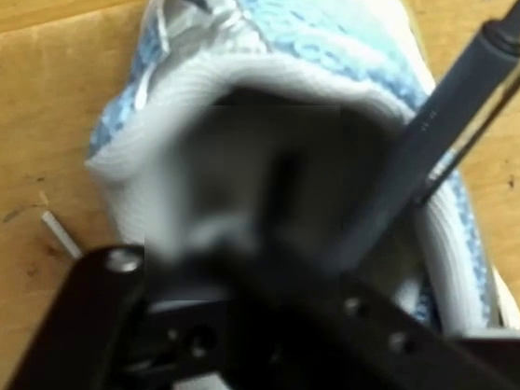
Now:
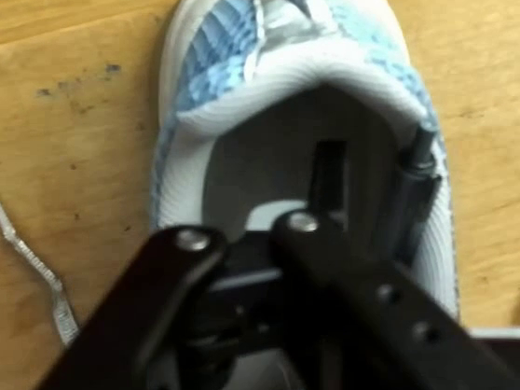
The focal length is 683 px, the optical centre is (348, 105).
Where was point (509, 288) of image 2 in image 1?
out of view
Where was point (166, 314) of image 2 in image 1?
on the gripper
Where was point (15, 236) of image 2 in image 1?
hidden
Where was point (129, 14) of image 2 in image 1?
out of view
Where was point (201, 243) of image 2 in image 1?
on the gripper
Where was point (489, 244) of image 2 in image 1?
out of view
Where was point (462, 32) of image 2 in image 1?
out of view
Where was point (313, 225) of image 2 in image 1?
on the gripper
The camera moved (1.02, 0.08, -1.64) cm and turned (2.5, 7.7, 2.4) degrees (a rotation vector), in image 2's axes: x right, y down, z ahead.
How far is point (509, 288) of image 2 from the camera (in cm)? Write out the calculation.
Same point in image 1: out of view, so can't triangulate
Depth ≈ 28.6 cm
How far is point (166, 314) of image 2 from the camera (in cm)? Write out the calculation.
Same point in image 1: it moves with the camera, so can't triangulate
Depth ≈ 9.7 cm
